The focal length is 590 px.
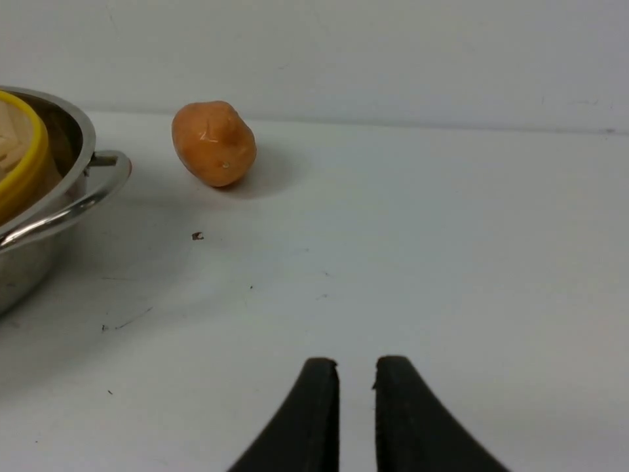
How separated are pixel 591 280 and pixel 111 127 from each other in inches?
15.59

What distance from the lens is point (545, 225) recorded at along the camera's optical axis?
40.1 centimetres

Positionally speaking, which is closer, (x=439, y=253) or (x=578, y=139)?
(x=439, y=253)

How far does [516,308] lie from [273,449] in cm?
28.8

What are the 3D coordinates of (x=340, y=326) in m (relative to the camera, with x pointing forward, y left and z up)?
(0.327, -0.014, -0.050)

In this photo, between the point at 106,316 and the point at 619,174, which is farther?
the point at 619,174

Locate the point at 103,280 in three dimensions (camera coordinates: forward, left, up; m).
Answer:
(0.358, 0.126, -0.027)

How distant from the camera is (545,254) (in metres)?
0.376

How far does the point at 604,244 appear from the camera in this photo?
1.261 ft

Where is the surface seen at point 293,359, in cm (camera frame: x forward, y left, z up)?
(30.8, 1.1, -6.4)

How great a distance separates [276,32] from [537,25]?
0.202m

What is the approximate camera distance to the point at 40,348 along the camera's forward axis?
0.316m

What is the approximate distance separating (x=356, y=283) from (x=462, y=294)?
63mm

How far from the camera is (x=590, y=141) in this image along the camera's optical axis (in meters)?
0.493

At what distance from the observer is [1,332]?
0.325m

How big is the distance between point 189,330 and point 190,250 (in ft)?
0.233

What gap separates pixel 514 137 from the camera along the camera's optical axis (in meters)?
0.499

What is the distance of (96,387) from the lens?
0.967 feet

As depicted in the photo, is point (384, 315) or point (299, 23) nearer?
point (384, 315)

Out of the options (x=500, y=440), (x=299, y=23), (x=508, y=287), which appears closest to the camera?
(x=500, y=440)

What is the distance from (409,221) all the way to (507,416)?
0.528 feet

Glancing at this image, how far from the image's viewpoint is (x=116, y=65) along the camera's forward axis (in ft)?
1.707

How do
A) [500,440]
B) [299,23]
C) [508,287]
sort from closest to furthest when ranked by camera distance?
[500,440] → [508,287] → [299,23]
